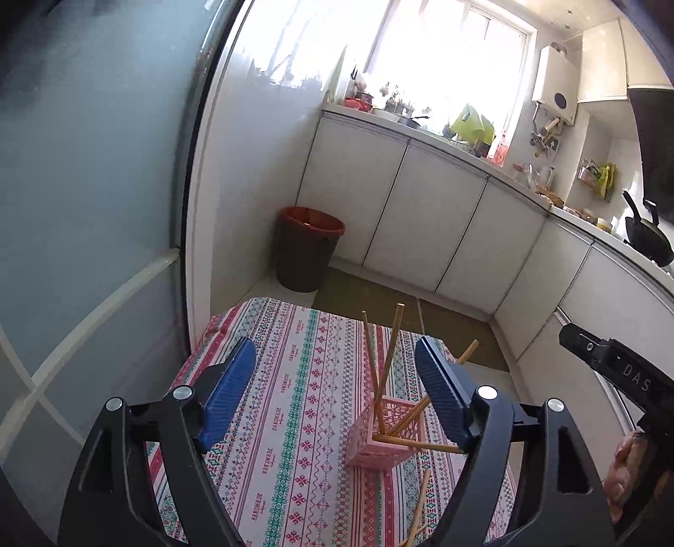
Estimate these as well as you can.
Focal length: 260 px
Q1. what depth is the pink lattice basket @ (x=373, y=442) at
No need to be exact.
A1. 25 cm

Q2. what depth is the patterned cloth @ (x=291, y=379) at
No need to be exact.
A2. 41 cm

Q3. what depth is the red-rimmed bin @ (x=308, y=248) at
No need to be exact.
A3. 100 cm

